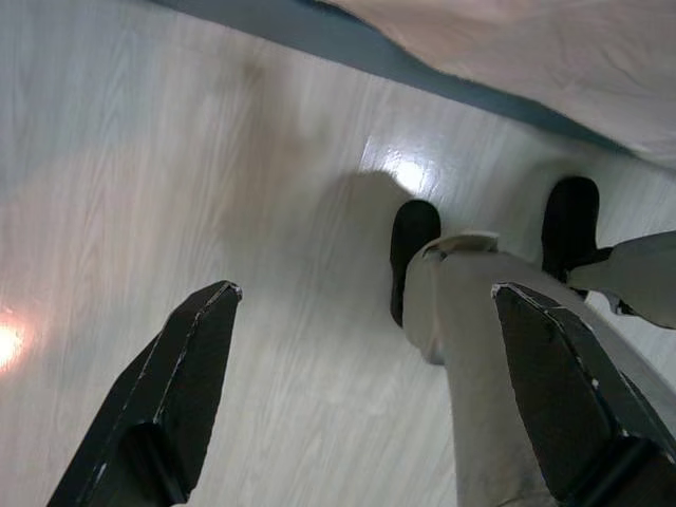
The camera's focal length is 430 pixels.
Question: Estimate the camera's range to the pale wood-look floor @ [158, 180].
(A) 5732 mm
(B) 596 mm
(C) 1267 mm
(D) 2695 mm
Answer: B

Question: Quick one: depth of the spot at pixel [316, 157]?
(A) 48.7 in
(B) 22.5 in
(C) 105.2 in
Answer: B

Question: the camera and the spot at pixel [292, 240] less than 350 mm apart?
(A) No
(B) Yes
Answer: A

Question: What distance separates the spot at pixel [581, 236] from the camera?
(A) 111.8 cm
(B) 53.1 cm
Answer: B

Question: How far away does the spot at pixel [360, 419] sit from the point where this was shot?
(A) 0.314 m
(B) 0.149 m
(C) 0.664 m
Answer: C

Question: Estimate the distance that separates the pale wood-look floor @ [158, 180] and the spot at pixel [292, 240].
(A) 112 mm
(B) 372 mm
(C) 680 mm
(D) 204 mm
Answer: D

